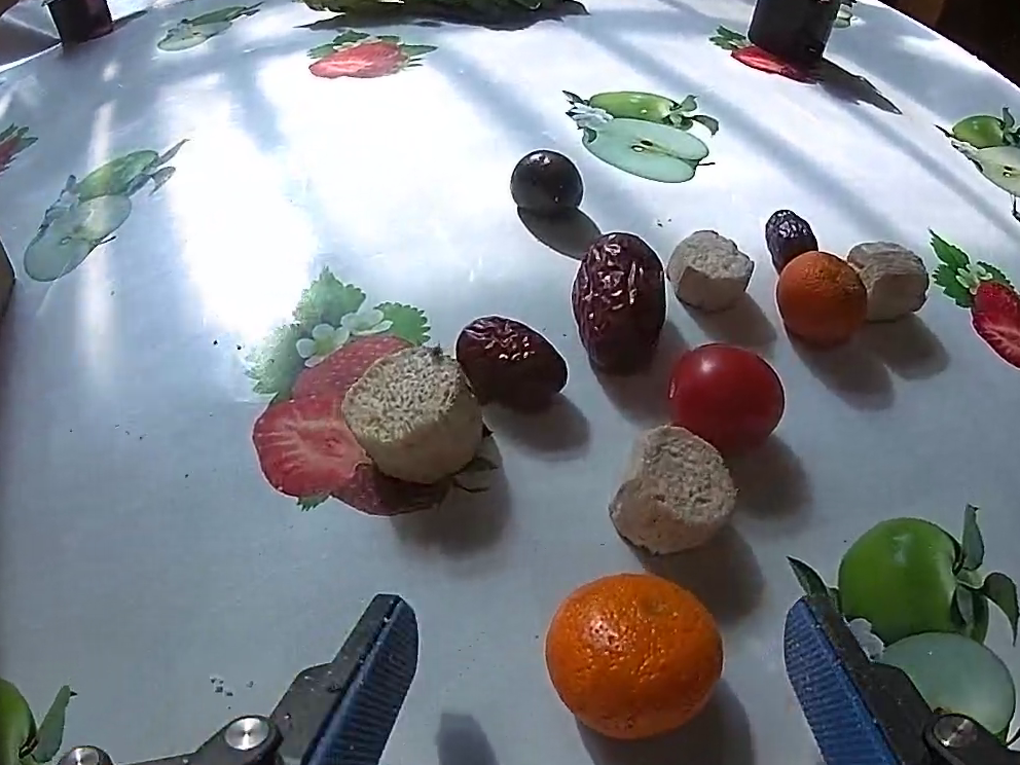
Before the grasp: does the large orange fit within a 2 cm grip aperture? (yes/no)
No.
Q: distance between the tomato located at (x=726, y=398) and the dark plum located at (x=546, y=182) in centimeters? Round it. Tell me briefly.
roughly 11 cm
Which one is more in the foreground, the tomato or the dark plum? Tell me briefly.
The tomato is closer.
